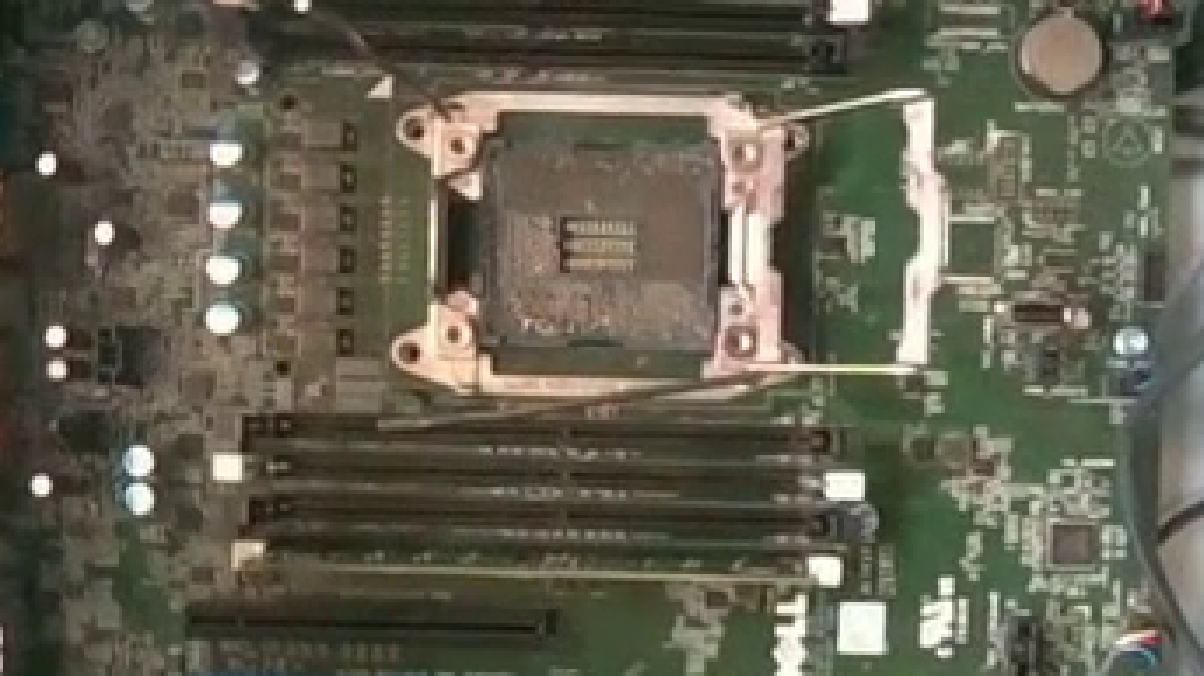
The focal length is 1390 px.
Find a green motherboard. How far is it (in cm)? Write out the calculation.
Position in the image: (449, 488)
Edge pixels: (46, 474), (1110, 512)
Size in pixels = sqrt((1110 - 46)^2 + (512 - 474)^2) = 1065 px
Real size: about 27.1 cm
Depth = focal length * real size / size in pixels = 1390 * 27.1 / 1065 = 35.4 cm
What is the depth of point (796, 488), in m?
0.349
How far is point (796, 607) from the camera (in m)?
0.355
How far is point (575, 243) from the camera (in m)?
0.348
